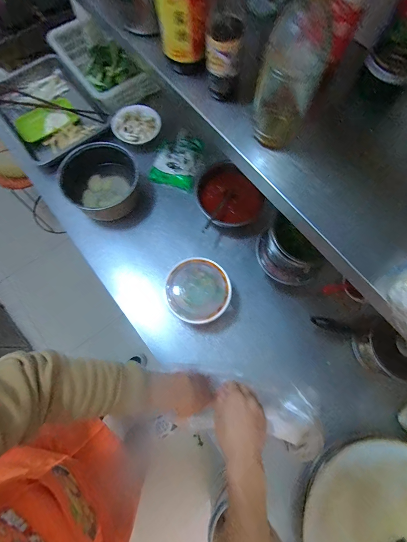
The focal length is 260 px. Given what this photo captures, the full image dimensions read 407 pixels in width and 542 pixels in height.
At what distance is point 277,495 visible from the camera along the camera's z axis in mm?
570

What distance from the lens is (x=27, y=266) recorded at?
1518 mm

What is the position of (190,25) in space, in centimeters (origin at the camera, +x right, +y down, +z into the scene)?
(-1.8, -33.3, 35.5)

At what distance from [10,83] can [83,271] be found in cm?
101.9

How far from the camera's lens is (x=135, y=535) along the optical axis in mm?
1160

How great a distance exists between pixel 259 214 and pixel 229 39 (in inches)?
16.89

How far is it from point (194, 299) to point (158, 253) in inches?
8.47

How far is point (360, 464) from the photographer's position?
0.56 m

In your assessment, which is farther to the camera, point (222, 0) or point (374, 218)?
point (374, 218)

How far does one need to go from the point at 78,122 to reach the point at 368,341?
1036 mm

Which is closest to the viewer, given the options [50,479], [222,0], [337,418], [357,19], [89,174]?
[222,0]

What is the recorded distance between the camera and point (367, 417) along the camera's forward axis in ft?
2.08

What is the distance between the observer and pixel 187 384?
0.48 meters

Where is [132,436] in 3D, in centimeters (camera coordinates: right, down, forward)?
(-32.3, 75.2, 119.4)

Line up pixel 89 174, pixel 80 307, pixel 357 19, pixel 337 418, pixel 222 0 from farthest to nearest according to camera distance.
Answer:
1. pixel 80 307
2. pixel 89 174
3. pixel 337 418
4. pixel 357 19
5. pixel 222 0

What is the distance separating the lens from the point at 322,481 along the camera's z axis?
565 mm

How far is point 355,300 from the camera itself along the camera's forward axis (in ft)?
2.13

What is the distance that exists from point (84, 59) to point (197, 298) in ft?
2.99

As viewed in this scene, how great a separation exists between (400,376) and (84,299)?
1597mm

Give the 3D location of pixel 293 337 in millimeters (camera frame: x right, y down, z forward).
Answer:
(242, 178, 703)

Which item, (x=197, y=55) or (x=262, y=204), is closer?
(x=197, y=55)

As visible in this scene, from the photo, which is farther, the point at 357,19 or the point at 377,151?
the point at 377,151

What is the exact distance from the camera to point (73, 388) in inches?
13.43
